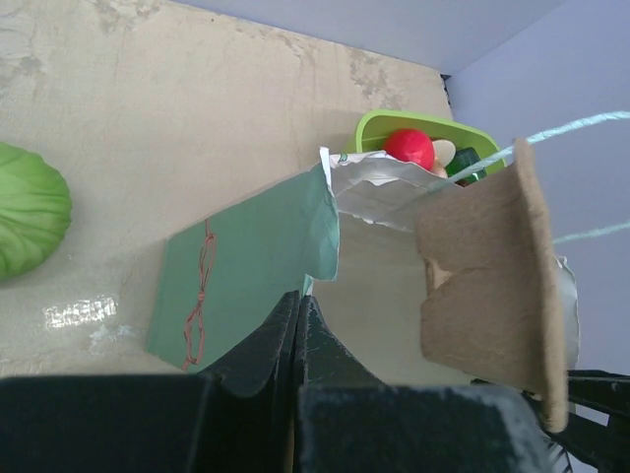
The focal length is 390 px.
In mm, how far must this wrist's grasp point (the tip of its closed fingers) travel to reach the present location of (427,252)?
54

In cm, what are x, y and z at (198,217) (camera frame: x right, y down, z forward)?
(-12.8, -2.3, 40.1)

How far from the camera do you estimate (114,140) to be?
368 mm

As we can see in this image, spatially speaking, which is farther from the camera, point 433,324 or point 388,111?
point 388,111

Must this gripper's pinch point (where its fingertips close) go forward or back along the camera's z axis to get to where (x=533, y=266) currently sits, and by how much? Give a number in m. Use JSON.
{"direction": "back", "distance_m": 0.034}

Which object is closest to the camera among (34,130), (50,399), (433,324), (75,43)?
(50,399)

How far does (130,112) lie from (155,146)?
0.131ft

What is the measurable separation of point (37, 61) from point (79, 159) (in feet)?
0.31

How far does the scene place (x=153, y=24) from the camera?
1.370 ft

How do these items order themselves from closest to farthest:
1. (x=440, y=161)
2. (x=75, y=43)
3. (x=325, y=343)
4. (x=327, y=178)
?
1. (x=325, y=343)
2. (x=327, y=178)
3. (x=75, y=43)
4. (x=440, y=161)

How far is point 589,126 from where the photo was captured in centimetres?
62.2

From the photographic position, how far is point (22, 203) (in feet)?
0.82

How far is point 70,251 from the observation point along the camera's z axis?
0.33 meters

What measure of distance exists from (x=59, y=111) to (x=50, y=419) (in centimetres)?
40.2

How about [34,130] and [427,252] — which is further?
[34,130]

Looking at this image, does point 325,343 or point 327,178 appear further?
point 327,178

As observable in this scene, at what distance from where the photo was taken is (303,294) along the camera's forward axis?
14.6cm

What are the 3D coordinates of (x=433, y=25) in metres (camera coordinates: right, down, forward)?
(0.180, -0.343, 0.609)

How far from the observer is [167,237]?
1.235 feet

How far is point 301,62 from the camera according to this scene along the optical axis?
0.54 m

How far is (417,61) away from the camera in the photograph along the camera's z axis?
70.5 cm

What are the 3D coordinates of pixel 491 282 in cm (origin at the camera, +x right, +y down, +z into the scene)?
(5.6, 1.4, 12.6)

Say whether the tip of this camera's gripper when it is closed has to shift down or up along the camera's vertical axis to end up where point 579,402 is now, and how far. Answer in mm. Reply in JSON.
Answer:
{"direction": "down", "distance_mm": 59}

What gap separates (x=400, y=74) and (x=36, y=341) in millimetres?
638

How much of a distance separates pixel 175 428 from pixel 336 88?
58.7 centimetres

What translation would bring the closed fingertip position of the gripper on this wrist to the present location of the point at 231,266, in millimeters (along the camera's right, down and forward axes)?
(-41, -10, 64)

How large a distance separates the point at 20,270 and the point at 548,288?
31.2cm
